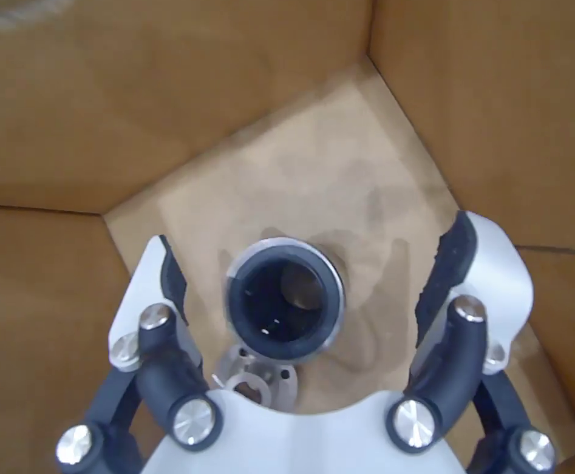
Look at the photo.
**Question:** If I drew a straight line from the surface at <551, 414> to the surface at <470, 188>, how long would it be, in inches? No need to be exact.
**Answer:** 6 inches.

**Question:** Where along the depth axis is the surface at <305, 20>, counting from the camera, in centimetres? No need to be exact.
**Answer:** 12 centimetres.

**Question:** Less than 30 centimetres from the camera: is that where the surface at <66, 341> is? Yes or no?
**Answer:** Yes.

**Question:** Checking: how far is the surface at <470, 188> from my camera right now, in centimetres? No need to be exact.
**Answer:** 14 centimetres.

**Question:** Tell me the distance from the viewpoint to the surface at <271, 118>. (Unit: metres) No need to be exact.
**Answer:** 0.19 metres.

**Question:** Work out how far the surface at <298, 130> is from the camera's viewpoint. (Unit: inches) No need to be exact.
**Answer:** 7 inches.

